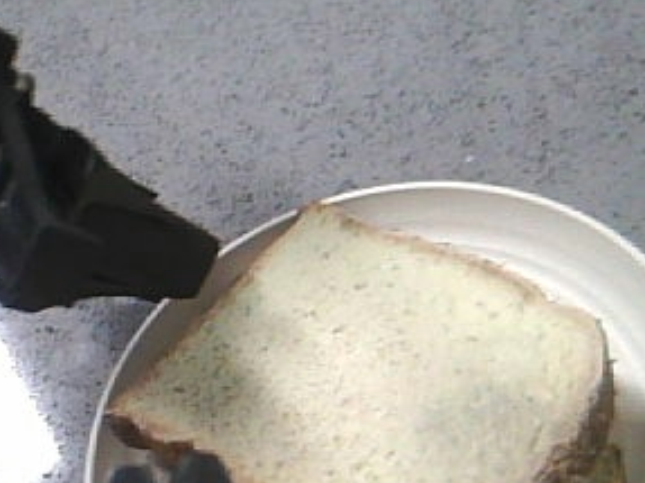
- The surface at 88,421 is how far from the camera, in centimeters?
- About 42.1 cm
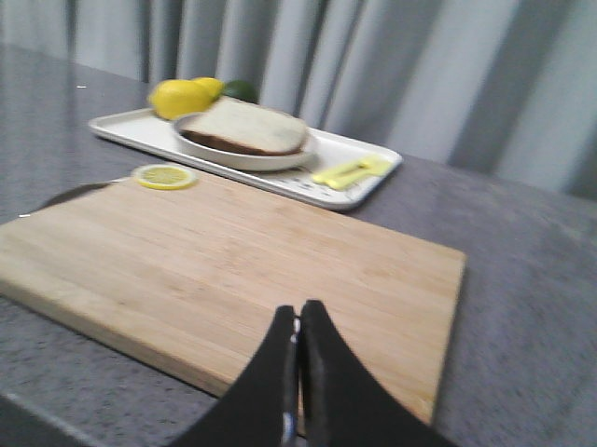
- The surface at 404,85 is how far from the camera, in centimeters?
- About 78.4 cm
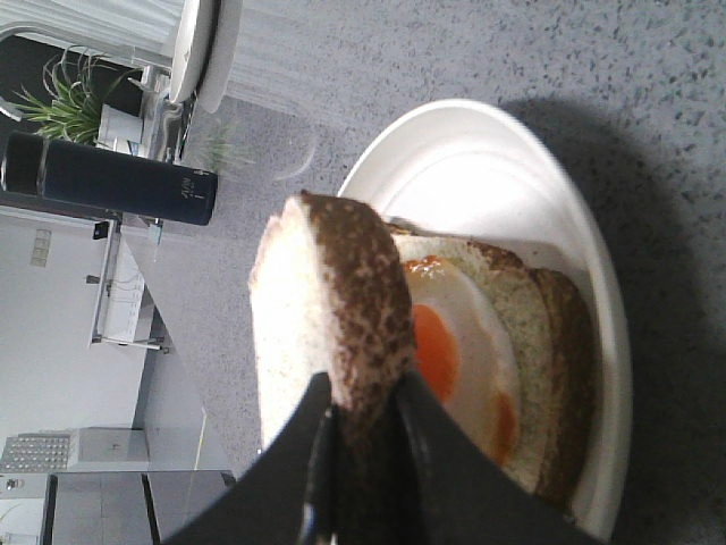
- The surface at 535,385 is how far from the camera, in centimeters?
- About 15.6 cm
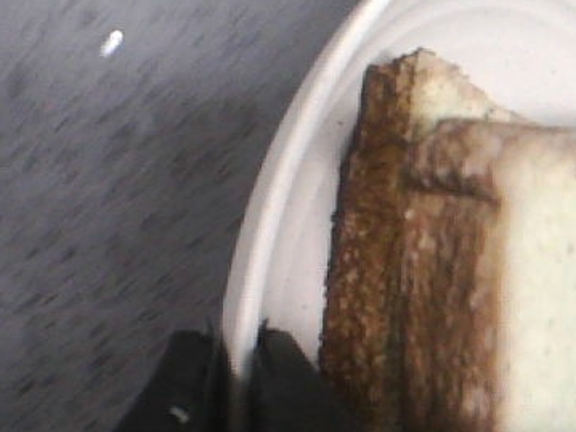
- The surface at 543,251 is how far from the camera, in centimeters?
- About 13.7 cm
